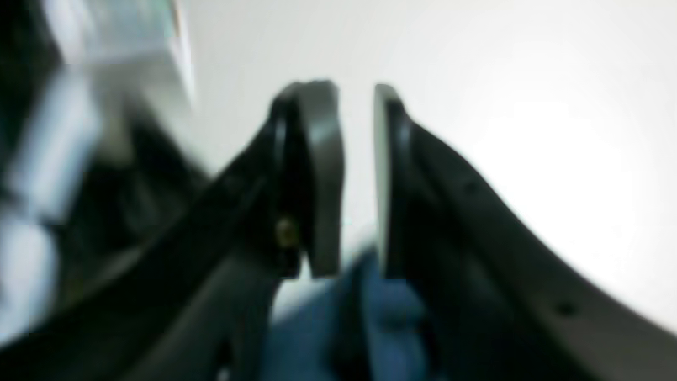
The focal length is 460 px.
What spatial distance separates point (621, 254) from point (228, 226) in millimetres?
211

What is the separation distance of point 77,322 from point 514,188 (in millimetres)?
218

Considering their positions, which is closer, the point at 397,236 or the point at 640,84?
the point at 397,236

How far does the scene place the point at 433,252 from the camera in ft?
0.270

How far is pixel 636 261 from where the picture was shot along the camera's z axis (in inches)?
8.52

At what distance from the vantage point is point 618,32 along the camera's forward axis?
26.8cm

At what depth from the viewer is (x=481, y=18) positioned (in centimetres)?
27.6

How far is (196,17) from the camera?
28.9cm

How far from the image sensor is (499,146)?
24.5 cm

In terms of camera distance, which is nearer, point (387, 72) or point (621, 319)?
point (621, 319)

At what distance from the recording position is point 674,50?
261 mm

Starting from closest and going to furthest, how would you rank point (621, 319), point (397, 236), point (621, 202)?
1. point (621, 319)
2. point (397, 236)
3. point (621, 202)

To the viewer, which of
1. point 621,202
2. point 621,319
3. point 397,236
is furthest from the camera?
point 621,202

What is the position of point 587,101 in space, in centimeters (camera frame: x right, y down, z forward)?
(14.1, -5.0, 25.2)

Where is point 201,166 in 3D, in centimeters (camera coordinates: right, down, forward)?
(-7.2, -1.3, 24.7)

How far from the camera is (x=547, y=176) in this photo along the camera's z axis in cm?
23.8

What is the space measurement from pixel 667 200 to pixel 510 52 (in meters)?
0.115

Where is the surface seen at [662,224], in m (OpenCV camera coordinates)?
(0.160, 0.017, 0.224)

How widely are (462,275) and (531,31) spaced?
9.77 inches

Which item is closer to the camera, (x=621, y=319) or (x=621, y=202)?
(x=621, y=319)

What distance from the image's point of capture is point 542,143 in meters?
0.244

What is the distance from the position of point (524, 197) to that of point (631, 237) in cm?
5.3

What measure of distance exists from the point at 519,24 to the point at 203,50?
0.638ft
